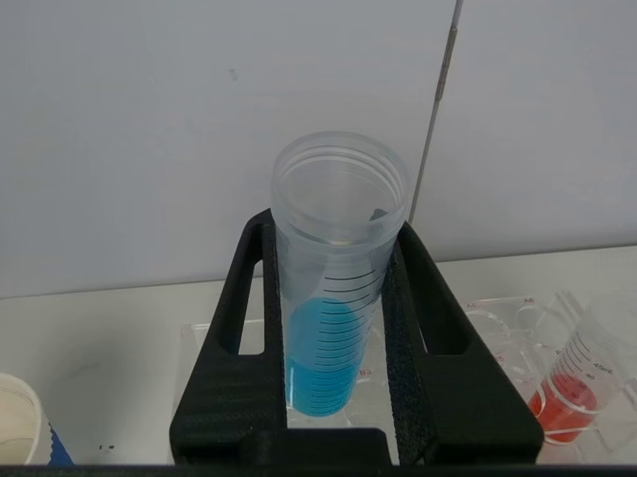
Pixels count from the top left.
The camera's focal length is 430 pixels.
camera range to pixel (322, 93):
27.6 centimeters
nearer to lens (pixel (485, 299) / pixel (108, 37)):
Pixel (108, 37)
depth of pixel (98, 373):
31.6 centimeters
